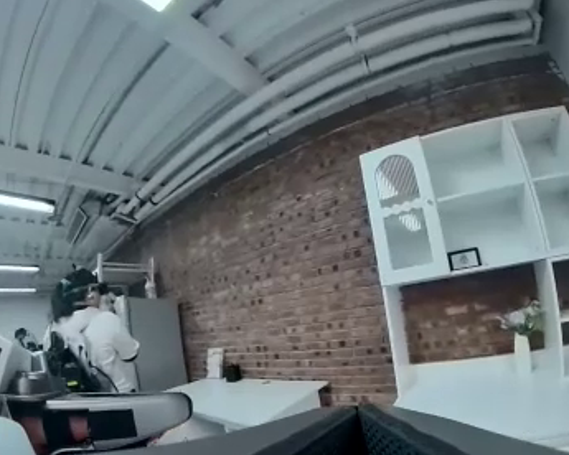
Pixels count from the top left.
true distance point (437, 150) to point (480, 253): 550 mm
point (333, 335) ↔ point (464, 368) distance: 774 mm
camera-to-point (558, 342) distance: 487 mm
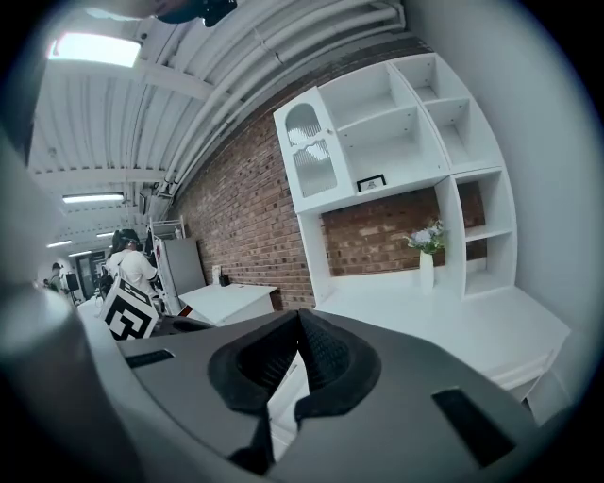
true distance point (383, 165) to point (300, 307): 1199 mm
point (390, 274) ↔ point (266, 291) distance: 949 mm
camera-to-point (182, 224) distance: 2236 mm
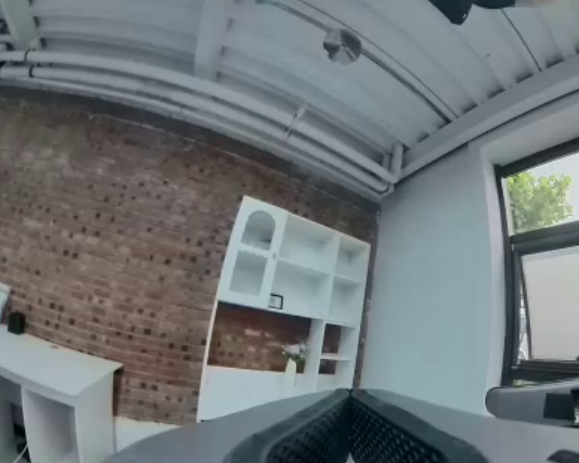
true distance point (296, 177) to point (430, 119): 1236 mm
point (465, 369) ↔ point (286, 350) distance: 1156 mm
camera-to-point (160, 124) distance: 1735 mm
